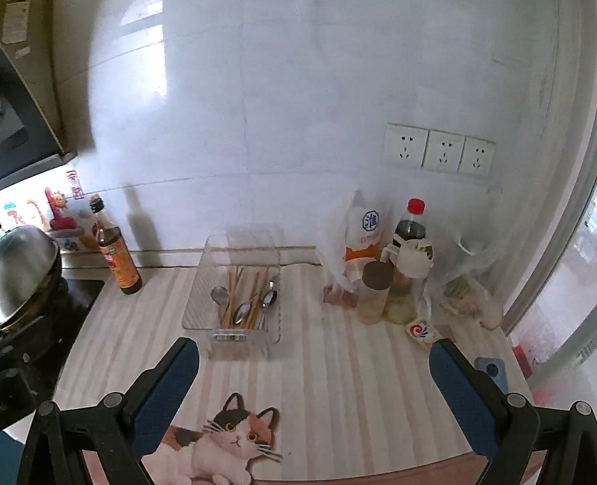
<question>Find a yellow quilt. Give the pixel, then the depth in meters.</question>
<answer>I can't see the yellow quilt here.</answer>
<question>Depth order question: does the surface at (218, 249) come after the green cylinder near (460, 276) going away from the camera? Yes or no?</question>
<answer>I don't see the green cylinder anywhere in the frame.</answer>
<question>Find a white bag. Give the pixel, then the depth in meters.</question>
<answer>(370, 229), 0.56 m</answer>
